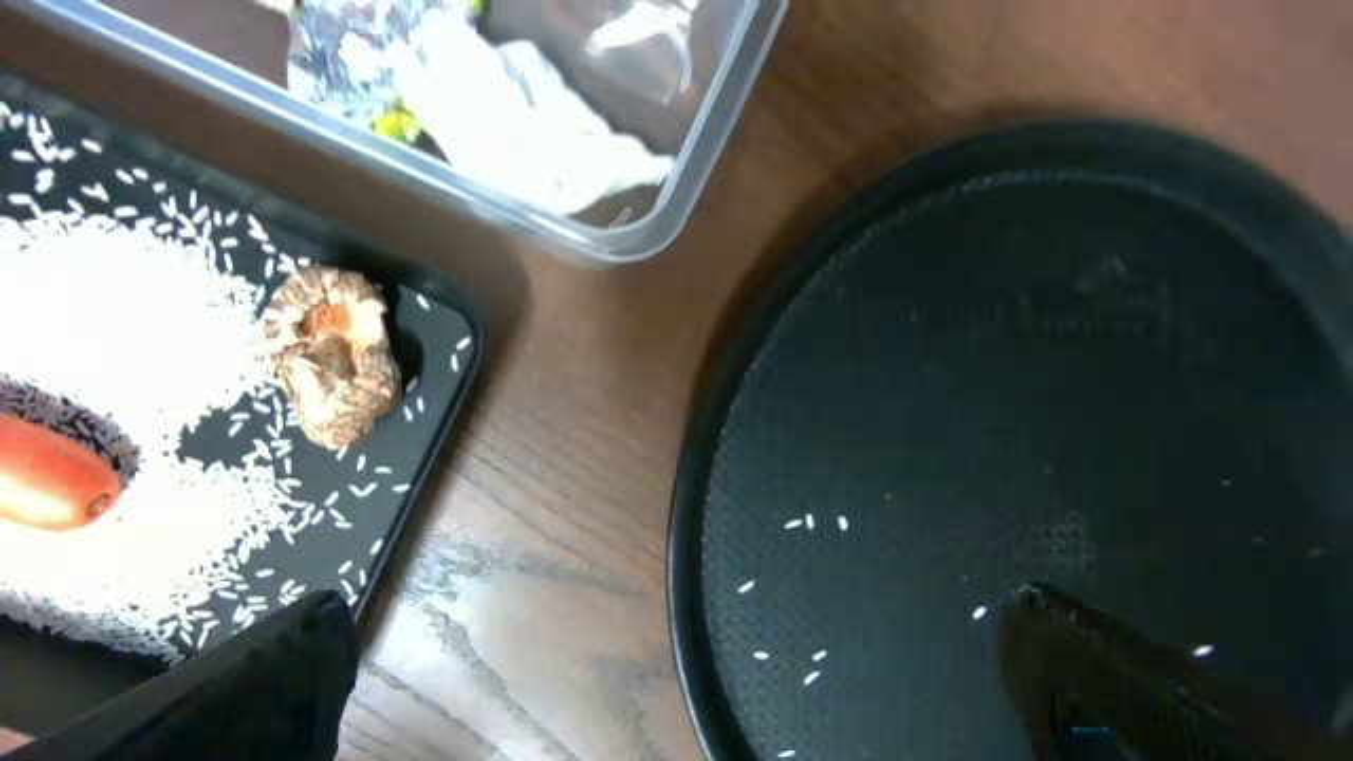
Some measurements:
Please estimate the real-world length of the biscuit, taking its longest visible dimension.
Options: 10.5 in | 2.6 in | 5.3 in
Answer:
2.6 in
Distance of the biscuit near x=335, y=354 relative to the black bin near x=423, y=457?
Options: 3.9 in | 1.9 in
Answer:
1.9 in
